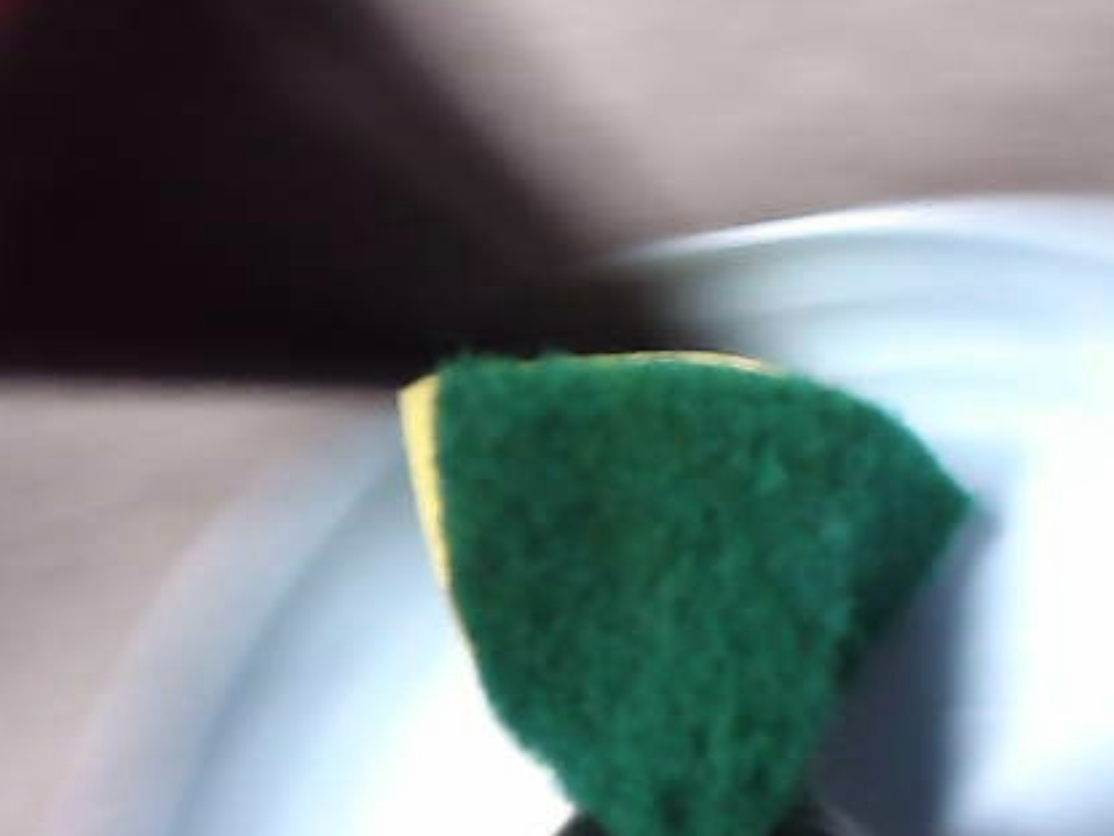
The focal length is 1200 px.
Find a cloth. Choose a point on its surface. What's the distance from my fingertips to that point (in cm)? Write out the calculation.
Where the fingertips would meet: pixel (695, 773), depth ≈ 13.4 cm
Cloth: pixel (662, 588), depth ≈ 11.8 cm
Forward = object depth - fingertip depth = 11.8 - 13.4 = -1.6 cm
Right of the fingertips ≈ -0.3 cm
Down from the fingertips ≈ -2.1 cm
Distance = sqrt(forward^2 + right^2 + down^2) = sqrt((-1.6)^2 + (-0.3)^2 + (-2.1)^2) = 2.7 cm
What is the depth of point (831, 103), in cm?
34.9
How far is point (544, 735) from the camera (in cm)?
11.2
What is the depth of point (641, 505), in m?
0.122
